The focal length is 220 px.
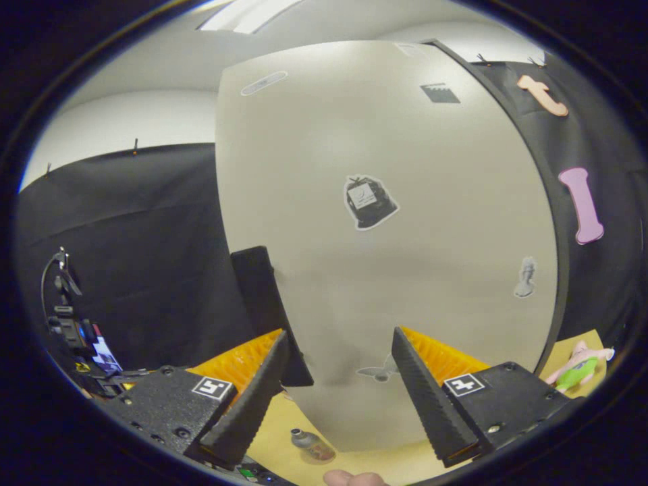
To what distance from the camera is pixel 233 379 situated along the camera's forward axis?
77mm

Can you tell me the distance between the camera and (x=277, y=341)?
0.12 m

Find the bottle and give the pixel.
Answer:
(312, 445)

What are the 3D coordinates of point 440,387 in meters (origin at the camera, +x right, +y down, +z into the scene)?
(0.049, 0.070, 0.063)

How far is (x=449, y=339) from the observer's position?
14.8cm

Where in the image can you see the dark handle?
[264,304]

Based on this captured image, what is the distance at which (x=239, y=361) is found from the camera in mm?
96

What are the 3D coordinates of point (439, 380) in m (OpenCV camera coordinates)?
(0.052, 0.071, 0.070)

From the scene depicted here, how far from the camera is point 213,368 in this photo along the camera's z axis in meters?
0.08

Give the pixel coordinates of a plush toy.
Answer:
(576, 368)

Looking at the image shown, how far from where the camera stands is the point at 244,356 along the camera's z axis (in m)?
0.10

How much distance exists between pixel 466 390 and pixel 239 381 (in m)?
0.10

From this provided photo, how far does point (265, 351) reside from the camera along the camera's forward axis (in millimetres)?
112

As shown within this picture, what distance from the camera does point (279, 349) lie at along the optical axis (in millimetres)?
122
